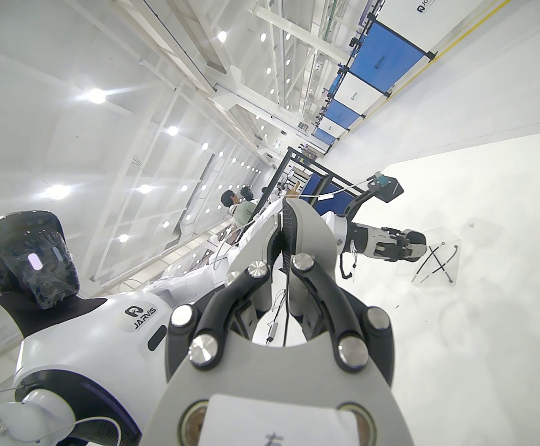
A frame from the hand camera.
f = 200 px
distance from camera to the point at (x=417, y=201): 0.5 meters
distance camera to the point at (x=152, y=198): 4.5 meters
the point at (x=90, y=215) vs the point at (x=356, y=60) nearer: the point at (x=90, y=215)
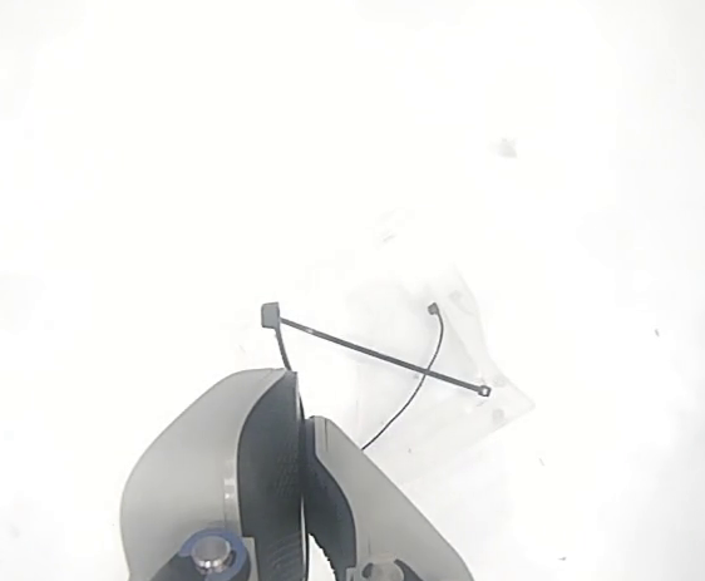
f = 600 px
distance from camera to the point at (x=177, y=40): 0.3 meters
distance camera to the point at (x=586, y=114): 0.3 meters
